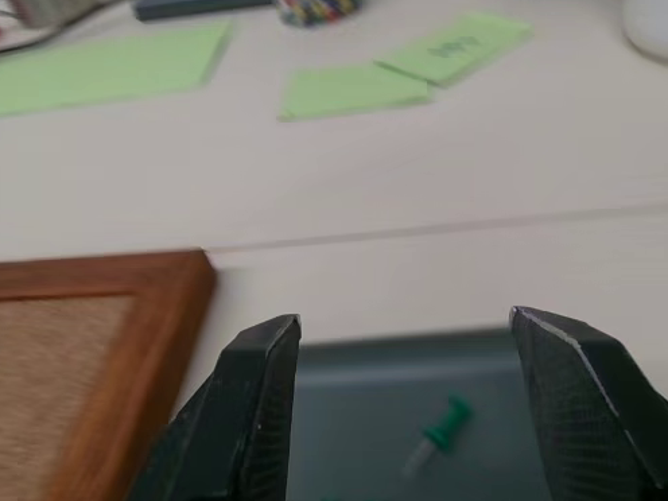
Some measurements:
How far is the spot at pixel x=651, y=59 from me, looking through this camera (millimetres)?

Its depth is about 261 millimetres.

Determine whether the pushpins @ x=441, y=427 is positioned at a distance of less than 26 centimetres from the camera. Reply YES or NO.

YES.

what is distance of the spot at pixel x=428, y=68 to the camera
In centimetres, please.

I'd estimate 29.4 centimetres.

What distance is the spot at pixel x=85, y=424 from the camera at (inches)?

Roughly 5.7 inches.

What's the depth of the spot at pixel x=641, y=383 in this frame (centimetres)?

It's 6.6 centimetres away.

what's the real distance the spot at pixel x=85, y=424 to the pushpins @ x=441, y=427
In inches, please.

~3.8 inches

